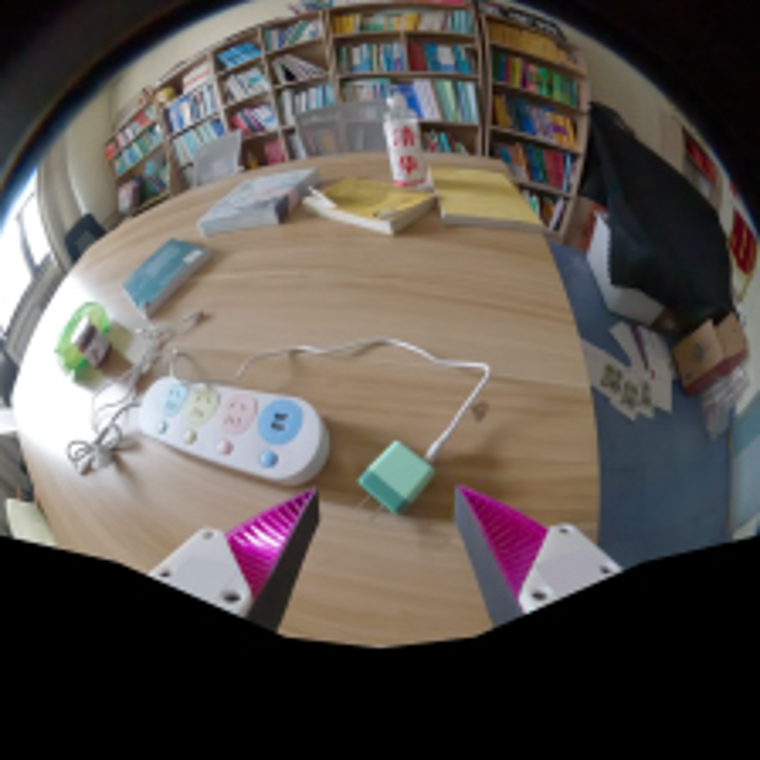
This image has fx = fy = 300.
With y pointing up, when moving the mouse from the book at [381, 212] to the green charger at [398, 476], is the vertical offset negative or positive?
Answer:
negative
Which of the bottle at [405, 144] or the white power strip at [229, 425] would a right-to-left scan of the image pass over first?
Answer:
the bottle
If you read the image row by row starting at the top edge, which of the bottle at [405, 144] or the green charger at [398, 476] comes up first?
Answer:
the bottle
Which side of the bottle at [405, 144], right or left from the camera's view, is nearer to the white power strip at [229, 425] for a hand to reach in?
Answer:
left
